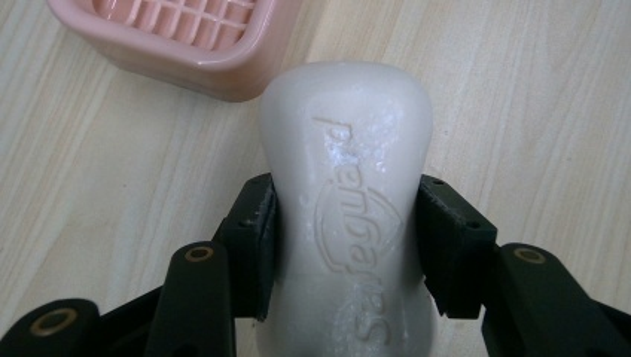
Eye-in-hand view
- Measure how much further back pixel x=487, y=29 is relative to pixel x=340, y=292.
- roughly 84 mm
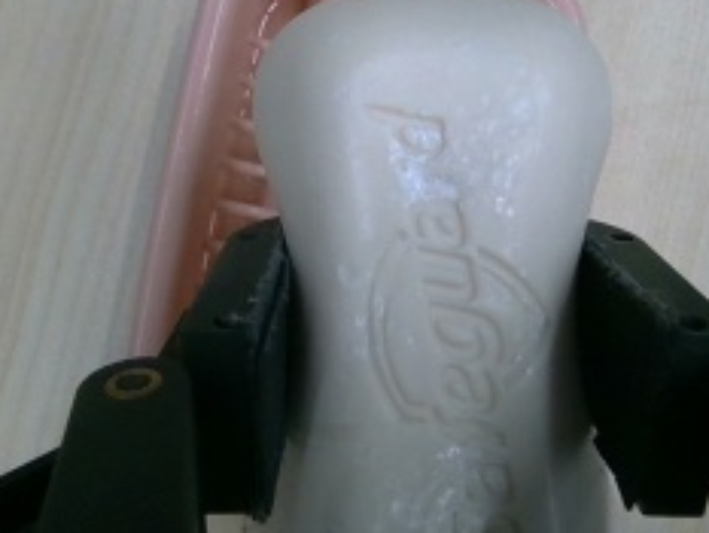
- Measure how much further back pixel x=50, y=68 is relative to pixel x=585, y=458.
- roughly 91 mm
